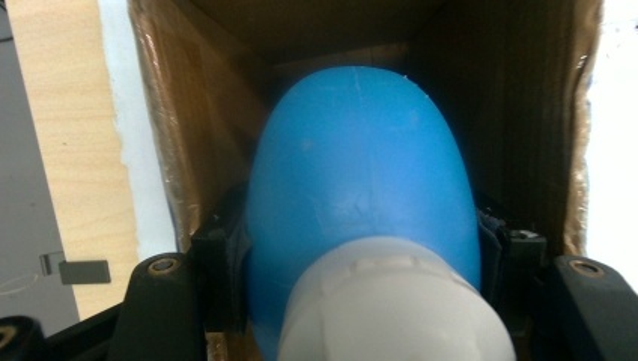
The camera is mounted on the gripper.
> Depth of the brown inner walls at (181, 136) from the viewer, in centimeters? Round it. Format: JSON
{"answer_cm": 8}
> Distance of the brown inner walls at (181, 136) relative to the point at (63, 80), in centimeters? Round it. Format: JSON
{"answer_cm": 25}
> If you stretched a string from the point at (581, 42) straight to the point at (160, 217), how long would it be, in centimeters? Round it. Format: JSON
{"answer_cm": 27}
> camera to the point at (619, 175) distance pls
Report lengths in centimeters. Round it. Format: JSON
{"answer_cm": 23}
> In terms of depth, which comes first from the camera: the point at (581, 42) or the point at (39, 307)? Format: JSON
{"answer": "point at (581, 42)"}
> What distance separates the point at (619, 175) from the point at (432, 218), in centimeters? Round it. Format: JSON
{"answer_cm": 24}
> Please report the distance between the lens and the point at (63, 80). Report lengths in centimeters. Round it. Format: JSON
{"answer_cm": 26}
